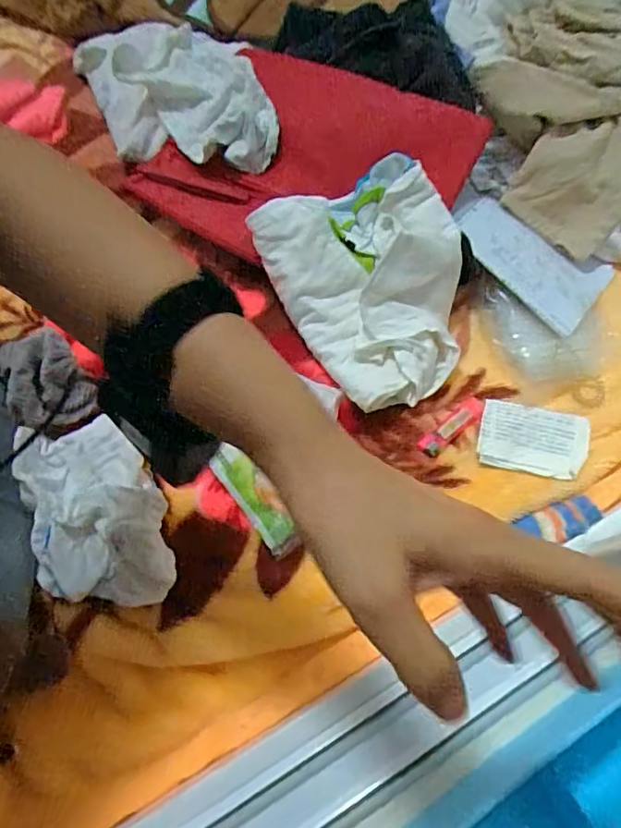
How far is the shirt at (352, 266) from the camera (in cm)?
57.7
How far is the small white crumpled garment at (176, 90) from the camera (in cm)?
67.1
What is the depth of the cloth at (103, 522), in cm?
49.4
